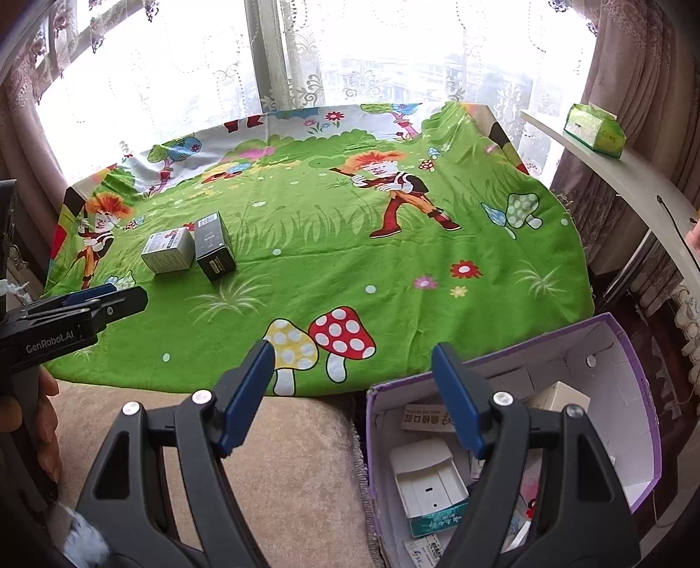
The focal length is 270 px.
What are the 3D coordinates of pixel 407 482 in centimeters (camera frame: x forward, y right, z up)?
(20.5, 5.4, -21.1)

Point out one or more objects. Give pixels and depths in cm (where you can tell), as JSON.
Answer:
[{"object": "open purple-edged cardboard box", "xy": [612, 349]}, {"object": "green tissue pack", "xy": [596, 130]}, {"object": "cloth", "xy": [350, 261], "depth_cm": 29.4}, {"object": "white shelf", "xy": [635, 183]}]

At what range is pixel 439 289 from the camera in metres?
0.26

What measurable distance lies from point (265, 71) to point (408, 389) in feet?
2.35

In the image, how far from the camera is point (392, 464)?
217 mm

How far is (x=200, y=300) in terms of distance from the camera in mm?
269

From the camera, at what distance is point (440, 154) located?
0.42 metres

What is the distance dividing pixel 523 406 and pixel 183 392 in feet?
0.86

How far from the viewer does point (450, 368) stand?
9.2 centimetres

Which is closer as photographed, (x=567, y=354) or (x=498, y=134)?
(x=567, y=354)

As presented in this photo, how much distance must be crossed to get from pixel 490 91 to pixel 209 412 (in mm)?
796

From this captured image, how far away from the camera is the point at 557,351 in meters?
0.26

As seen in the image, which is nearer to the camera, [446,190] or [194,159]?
[446,190]

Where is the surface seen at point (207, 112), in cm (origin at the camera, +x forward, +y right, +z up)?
(54.2, -38.7, 42.0)

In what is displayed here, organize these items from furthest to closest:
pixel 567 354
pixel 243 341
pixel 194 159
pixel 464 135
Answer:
1. pixel 194 159
2. pixel 464 135
3. pixel 567 354
4. pixel 243 341

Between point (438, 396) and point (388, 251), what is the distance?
174mm

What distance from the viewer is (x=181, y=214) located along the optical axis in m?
0.40

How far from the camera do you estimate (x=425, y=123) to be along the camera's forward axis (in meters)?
0.48
